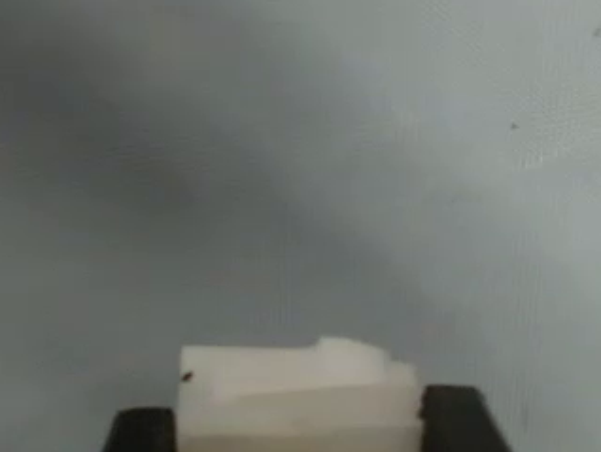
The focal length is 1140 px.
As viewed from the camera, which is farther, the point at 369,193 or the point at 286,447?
the point at 369,193

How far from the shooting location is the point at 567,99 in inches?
7.04

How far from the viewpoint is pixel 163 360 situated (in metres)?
0.193

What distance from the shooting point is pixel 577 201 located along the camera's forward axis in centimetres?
18.7

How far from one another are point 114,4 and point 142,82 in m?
0.013

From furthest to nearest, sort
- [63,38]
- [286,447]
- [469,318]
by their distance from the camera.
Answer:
[469,318]
[63,38]
[286,447]

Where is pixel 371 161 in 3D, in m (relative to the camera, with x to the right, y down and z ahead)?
(0.011, -0.010, 0.181)

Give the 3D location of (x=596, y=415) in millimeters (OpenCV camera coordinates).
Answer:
(51, 32, 204)

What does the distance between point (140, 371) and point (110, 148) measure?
41 mm

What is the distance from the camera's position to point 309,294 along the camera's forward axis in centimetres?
19.0

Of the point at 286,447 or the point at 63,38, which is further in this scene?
the point at 63,38

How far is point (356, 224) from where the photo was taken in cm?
18.5

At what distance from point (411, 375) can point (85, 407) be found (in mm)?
55

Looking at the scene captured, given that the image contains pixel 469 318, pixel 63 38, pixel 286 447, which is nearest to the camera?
pixel 286 447

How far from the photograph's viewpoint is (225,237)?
18.5 centimetres

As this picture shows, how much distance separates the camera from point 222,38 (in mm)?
170

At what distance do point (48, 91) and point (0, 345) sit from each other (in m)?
0.045

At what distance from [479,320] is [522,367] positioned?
12mm

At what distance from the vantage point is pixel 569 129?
7.13 inches

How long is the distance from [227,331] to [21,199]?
0.041 meters

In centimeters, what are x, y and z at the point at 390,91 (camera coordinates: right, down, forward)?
(1.4, -2.1, 17.6)

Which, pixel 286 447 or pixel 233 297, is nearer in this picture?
pixel 286 447

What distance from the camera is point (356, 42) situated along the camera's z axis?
172 mm
